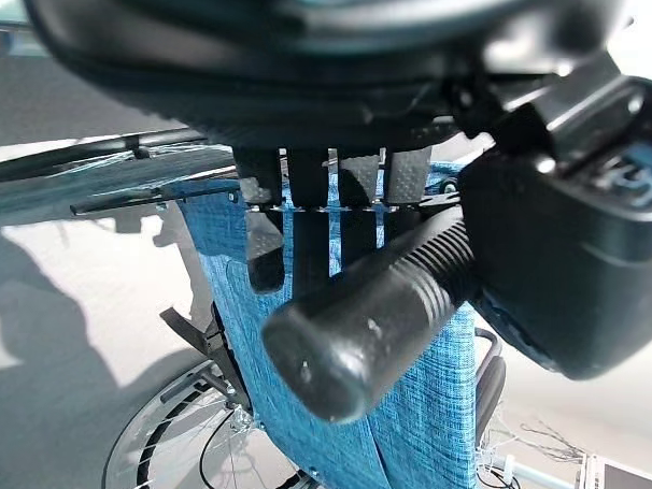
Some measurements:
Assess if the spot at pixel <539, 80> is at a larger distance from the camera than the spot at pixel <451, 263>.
No.

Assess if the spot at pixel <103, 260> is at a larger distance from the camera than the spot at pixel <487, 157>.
Yes.

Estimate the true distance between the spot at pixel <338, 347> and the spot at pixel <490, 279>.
1.5 inches.

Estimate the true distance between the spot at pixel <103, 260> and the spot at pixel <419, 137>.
31.9 inches.

